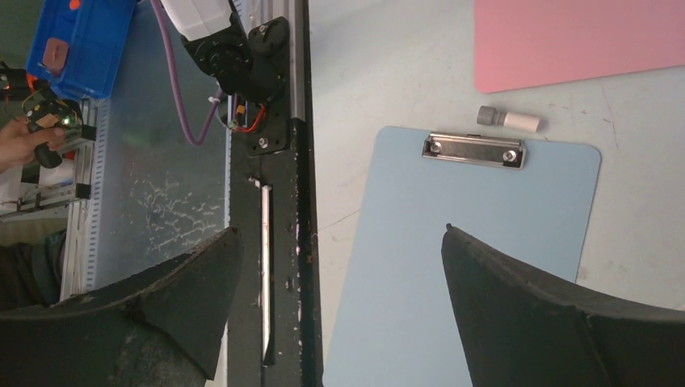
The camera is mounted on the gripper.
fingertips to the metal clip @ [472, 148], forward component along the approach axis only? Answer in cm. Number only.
17.5
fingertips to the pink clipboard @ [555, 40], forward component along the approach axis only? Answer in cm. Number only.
24.3
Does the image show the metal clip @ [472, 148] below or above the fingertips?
above
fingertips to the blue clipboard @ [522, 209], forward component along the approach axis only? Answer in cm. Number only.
11.2
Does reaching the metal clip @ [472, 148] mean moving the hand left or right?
right
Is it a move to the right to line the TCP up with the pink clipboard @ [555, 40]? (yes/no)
yes
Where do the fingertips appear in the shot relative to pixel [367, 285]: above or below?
above
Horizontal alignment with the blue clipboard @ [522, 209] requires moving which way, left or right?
right
